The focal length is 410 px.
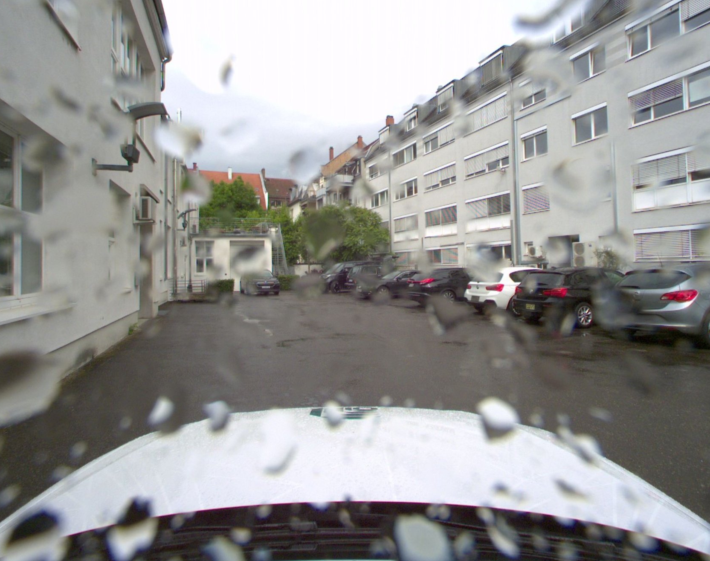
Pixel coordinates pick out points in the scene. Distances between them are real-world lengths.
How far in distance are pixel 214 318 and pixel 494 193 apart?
20477 millimetres

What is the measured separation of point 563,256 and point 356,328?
57.9 feet

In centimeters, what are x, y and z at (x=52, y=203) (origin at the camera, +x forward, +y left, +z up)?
(557, 428, 107)

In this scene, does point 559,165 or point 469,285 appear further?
point 559,165

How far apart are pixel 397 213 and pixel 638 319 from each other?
102 ft

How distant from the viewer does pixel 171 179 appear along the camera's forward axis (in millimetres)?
19551

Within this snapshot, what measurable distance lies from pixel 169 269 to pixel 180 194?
5973 millimetres

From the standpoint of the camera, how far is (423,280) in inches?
612

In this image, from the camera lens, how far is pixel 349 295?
22037 millimetres

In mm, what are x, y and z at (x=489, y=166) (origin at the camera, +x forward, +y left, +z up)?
(30773, -9883, 8448)

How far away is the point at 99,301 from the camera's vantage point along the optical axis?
6.83 m

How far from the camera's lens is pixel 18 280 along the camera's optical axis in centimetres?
553

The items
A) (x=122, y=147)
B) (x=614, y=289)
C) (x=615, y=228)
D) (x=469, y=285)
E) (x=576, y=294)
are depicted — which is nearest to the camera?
(x=122, y=147)

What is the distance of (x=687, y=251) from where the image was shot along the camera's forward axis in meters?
17.1

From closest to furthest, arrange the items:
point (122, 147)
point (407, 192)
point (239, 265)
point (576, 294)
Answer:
point (122, 147) < point (576, 294) < point (239, 265) < point (407, 192)

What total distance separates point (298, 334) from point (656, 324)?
6.92 meters

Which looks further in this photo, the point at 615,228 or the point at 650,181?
the point at 615,228

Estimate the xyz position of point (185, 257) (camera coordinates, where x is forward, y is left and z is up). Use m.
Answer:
(27.47, 11.62, 1.55)

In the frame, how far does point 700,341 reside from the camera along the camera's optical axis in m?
7.57

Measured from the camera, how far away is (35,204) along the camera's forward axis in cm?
552

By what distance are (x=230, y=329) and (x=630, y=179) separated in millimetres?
18560

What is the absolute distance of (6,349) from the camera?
13.1ft

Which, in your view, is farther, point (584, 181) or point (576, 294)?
point (584, 181)
